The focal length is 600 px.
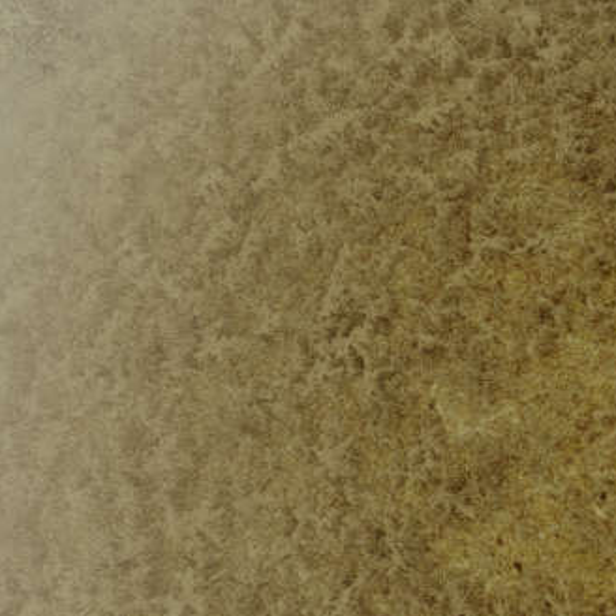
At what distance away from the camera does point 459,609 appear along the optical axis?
607cm

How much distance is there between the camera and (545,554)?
611 cm

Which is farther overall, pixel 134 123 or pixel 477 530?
pixel 134 123

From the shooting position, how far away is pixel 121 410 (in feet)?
30.3

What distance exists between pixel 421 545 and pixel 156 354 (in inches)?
183

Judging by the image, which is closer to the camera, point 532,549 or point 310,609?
point 532,549

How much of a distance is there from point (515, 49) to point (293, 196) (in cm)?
369

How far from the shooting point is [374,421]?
717cm

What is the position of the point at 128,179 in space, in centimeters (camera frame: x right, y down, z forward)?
(-314, -233, 1057)

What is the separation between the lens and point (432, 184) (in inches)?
285

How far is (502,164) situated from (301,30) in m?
4.24

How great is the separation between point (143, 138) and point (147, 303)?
3.06 meters

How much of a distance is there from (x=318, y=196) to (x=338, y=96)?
1579 millimetres

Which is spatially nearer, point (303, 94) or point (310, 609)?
point (310, 609)

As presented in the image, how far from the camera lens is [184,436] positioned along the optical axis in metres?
8.72

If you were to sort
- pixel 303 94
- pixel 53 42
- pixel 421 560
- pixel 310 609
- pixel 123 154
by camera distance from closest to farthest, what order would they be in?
pixel 421 560, pixel 310 609, pixel 303 94, pixel 123 154, pixel 53 42

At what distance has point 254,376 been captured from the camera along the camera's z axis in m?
8.37

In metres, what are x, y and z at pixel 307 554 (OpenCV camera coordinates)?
(0.02, 2.68, 7.32)

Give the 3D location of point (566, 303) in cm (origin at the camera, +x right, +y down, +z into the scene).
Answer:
(273, -8, 625)

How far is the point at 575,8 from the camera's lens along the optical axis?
22.6 ft

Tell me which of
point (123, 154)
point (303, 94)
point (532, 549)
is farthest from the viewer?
point (123, 154)

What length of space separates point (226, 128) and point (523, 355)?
20.3 ft

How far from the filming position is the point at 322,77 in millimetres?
8672
